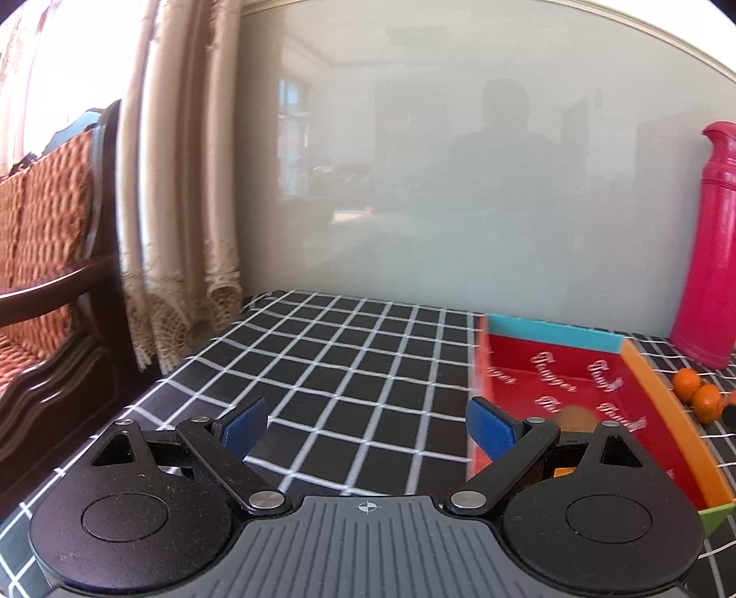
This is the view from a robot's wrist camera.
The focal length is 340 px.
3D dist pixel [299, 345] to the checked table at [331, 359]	4.8 cm.
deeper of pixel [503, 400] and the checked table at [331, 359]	The checked table at [331, 359].
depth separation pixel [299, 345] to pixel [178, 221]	10.7 cm.
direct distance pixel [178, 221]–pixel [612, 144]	70.2 cm.
